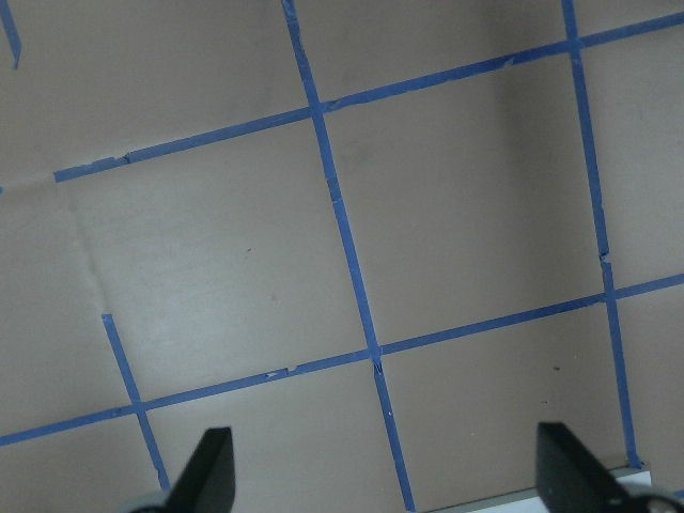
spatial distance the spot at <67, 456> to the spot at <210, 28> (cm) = 45
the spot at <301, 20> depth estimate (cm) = 44
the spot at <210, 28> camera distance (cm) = 44
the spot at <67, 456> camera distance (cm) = 52
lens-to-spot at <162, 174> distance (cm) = 46
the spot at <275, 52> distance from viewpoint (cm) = 44
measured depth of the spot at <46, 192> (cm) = 46
